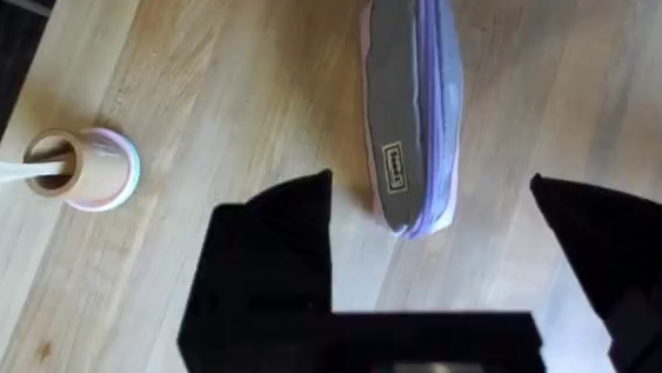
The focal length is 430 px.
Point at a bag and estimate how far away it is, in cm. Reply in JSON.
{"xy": [409, 38], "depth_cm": 31.5}
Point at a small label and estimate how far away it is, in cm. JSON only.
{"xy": [393, 148], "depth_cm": 33.0}
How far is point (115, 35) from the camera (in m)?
0.435
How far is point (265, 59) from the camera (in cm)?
42.0
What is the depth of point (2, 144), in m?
0.431
